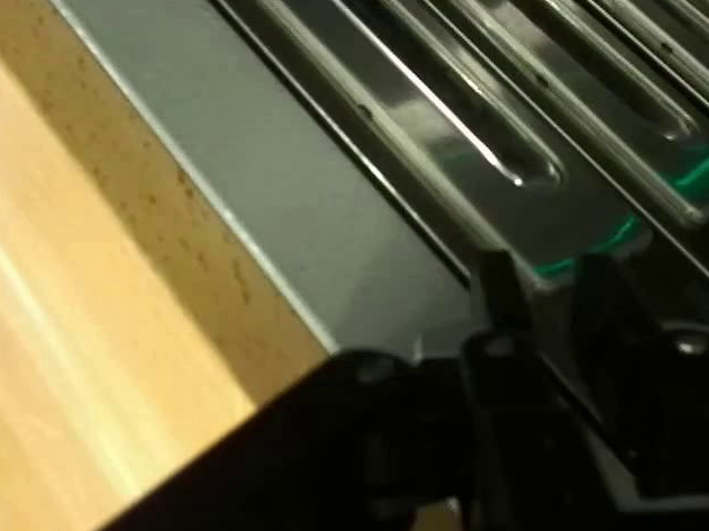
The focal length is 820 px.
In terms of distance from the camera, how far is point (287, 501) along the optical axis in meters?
0.095

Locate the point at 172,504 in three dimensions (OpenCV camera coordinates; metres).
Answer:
(-0.020, 0.026, 0.092)

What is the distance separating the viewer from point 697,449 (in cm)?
10.4

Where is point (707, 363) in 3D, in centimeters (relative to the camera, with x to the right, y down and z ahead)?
(5.3, 1.5, 12.0)

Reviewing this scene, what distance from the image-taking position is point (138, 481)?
200mm

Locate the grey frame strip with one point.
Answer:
(229, 109)

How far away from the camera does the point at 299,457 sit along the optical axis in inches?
3.91

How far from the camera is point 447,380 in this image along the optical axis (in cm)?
12.6

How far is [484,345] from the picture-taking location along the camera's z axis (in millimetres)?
127

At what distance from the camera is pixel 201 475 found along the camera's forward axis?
0.097 m

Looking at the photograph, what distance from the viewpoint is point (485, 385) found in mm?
113
